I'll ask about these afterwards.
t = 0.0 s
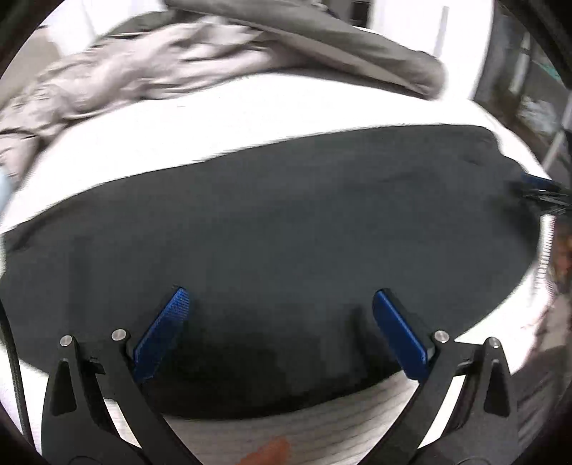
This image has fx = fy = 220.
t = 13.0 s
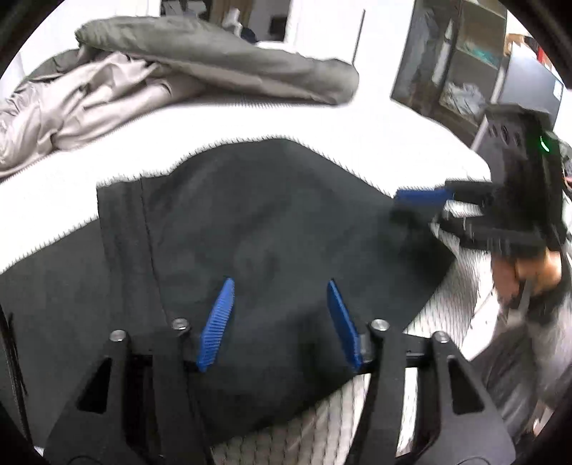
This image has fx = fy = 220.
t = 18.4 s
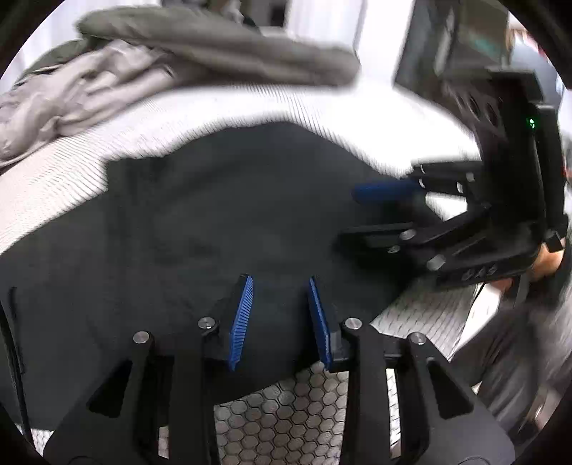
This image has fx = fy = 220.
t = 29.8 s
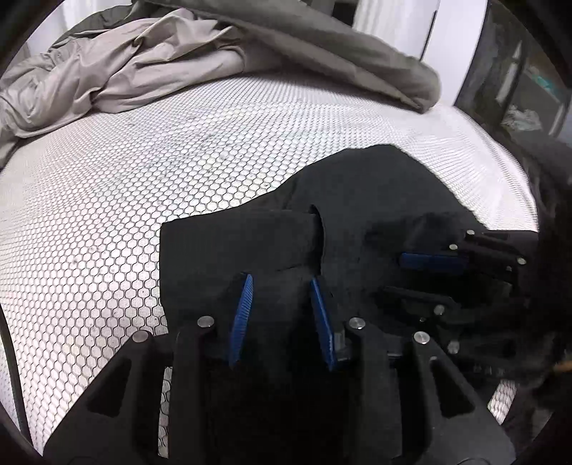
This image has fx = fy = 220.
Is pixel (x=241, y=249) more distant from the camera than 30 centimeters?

Nope

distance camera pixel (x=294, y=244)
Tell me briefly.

Around 15.2 centimeters.

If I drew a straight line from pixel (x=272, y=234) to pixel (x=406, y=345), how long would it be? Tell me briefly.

About 11.0 centimeters.

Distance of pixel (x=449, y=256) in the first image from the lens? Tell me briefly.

14.6 centimeters, roughly.

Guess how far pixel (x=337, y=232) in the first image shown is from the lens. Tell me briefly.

Approximately 16.3 centimeters.

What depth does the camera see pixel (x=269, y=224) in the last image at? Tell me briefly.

Estimated at 15.6 centimeters.

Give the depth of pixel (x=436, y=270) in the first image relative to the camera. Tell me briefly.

Roughly 14.0 centimeters.

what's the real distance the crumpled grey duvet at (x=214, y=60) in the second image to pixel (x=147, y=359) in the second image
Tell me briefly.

It comes to 56.1 centimeters.

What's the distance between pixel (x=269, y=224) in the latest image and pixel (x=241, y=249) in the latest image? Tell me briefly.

That's roughly 2.6 centimeters.

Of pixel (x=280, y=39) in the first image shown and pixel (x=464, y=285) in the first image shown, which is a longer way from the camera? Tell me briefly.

I think pixel (x=280, y=39) in the first image shown.

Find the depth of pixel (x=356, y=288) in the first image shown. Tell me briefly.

Around 13.8 centimeters.

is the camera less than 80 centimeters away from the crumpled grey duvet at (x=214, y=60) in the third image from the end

Yep

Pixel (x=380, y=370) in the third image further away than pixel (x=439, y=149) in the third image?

Nope

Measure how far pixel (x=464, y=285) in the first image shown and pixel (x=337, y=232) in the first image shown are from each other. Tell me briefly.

It comes to 12.1 centimeters.

